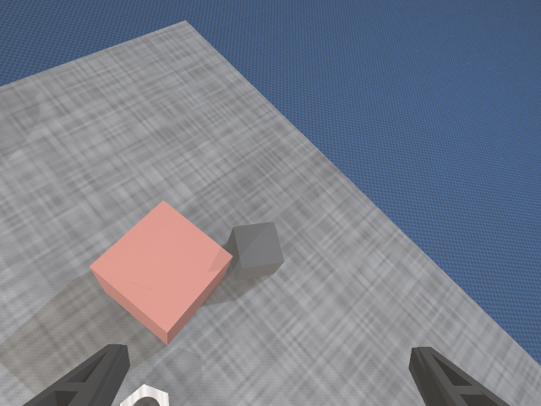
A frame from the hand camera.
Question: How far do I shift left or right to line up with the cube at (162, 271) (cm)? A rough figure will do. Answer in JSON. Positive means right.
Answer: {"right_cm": -4}

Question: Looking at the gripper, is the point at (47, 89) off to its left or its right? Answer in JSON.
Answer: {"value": "left"}

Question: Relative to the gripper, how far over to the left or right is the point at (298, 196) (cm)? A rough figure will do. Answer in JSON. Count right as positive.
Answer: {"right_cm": 2}

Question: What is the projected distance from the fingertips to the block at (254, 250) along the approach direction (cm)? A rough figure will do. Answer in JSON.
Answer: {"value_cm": 7}

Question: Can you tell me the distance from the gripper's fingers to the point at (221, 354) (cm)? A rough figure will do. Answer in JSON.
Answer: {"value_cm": 7}

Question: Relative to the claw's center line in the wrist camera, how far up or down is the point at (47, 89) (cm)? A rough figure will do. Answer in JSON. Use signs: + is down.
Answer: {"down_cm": -7}

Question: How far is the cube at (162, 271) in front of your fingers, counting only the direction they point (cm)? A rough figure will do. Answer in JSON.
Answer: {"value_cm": 4}

